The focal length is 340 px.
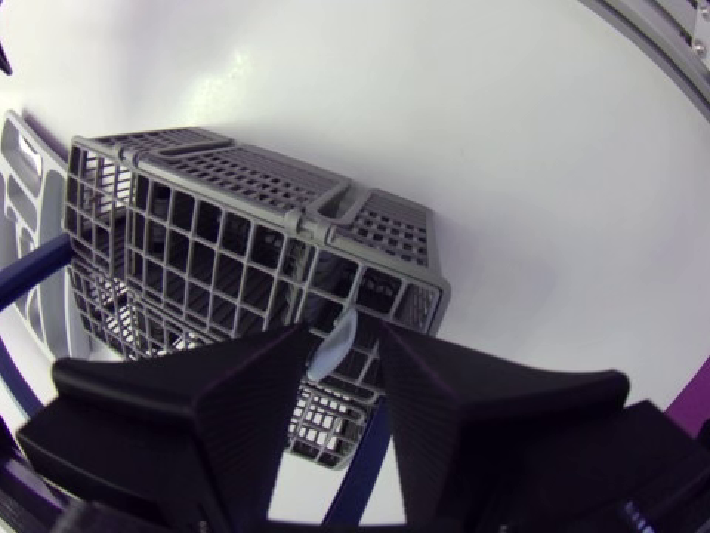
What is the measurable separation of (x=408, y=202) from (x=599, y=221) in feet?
0.492

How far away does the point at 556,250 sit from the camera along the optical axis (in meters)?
0.219

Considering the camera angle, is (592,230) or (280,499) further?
(280,499)

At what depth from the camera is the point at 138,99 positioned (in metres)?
0.237

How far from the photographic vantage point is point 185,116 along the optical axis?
235 millimetres

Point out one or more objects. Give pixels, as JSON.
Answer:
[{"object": "utensil", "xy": [335, 353]}, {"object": "basket", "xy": [221, 222]}]

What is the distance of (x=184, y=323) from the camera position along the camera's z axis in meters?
0.164

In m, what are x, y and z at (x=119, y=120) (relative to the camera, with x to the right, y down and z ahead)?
(-0.235, -0.140, 0.249)

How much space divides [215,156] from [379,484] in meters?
0.427

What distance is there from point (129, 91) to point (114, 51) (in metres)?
0.057

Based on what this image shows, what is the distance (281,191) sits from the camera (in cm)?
15.2

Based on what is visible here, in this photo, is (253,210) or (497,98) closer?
(253,210)

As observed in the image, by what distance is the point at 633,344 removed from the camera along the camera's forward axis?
0.765 feet

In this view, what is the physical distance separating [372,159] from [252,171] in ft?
0.289

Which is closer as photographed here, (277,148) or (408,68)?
(408,68)

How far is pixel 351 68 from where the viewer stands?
19.9 cm

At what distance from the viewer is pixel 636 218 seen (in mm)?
193

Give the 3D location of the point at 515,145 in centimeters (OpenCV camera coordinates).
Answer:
(10.9, -8.0, 19.8)
